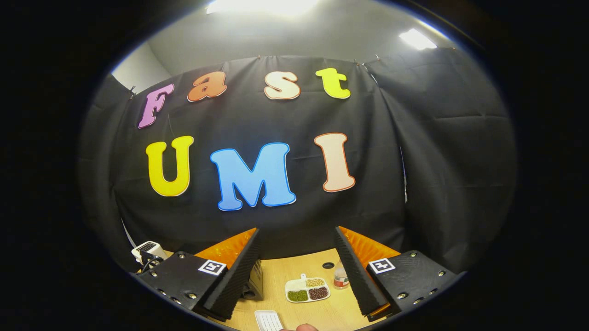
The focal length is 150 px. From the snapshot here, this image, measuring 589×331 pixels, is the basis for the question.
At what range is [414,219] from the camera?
21.99 inches

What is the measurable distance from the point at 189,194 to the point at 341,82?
1.065 metres

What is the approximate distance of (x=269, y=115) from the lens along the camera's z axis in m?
0.622

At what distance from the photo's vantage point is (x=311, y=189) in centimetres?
64.7

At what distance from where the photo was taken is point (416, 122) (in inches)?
20.66

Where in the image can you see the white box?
[268,320]

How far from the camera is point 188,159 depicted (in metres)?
0.531

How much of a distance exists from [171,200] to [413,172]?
1208mm

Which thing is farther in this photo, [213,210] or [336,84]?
[336,84]

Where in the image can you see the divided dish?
[307,289]

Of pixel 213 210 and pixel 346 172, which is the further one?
pixel 346 172

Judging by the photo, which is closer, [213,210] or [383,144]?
[213,210]

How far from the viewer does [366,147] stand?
0.696 metres

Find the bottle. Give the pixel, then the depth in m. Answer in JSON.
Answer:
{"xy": [340, 276], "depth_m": 0.322}

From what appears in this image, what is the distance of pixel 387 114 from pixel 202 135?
1.000 meters

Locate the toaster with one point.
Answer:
[148,250]

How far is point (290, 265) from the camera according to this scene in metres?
0.537

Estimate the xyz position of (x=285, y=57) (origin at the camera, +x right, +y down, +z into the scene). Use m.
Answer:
(-0.060, -0.785, 0.662)

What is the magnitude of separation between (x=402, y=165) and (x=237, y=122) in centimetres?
92.1

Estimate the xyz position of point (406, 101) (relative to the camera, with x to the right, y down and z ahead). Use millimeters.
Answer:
(605, -413, 545)

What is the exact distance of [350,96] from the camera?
2.358ft
